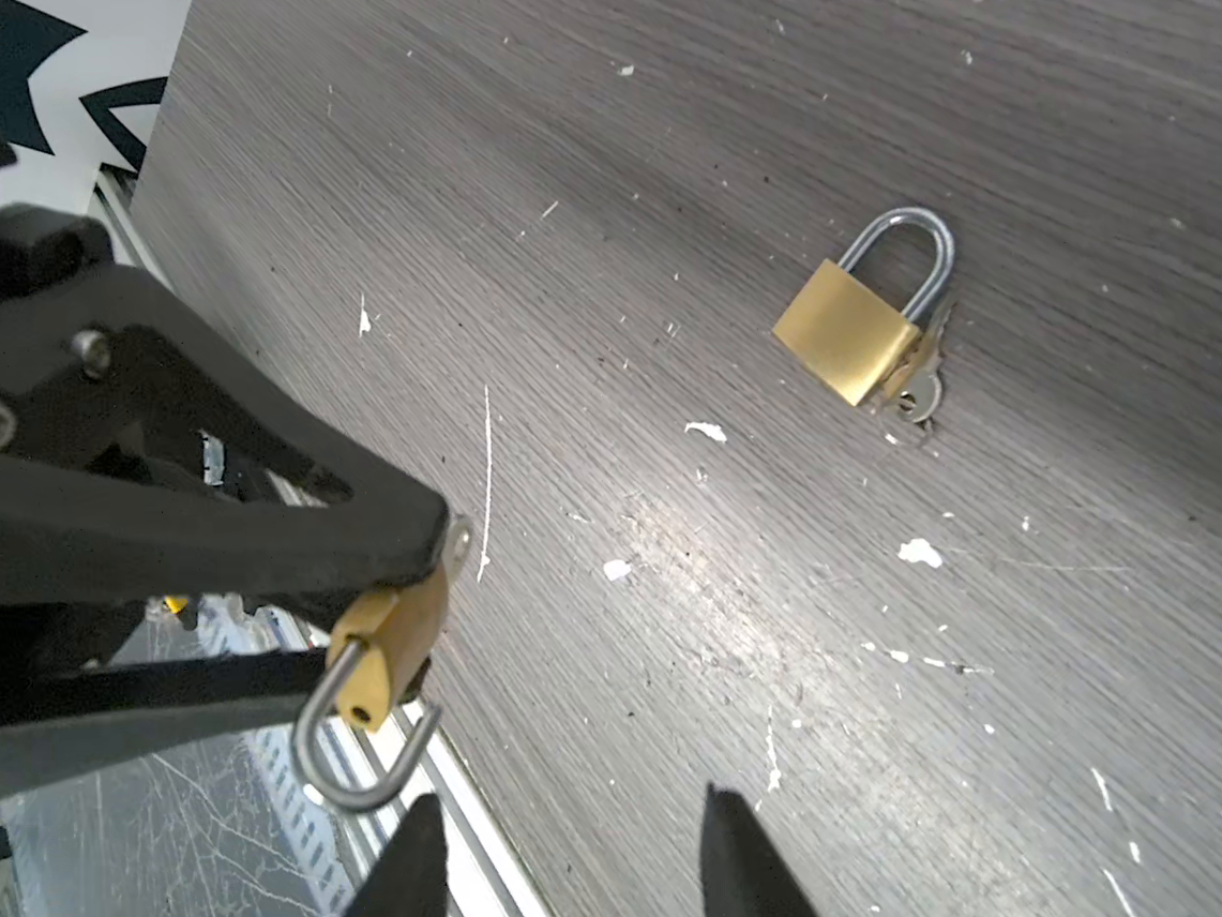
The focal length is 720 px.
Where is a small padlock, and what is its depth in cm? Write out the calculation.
Pixel: (849, 336)
Endpoints: (837, 262), (922, 332)
Size in pixels = √((922 - 837)² + (332 - 262)²) = 110 px
Actual size ≈ 3.1 cm
Depth = focal length · actual size / size in pixels = 720 · 3.1 / 110 = 20.3 cm
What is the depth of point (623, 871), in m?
0.259
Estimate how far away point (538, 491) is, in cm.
29.4
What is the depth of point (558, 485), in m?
0.288
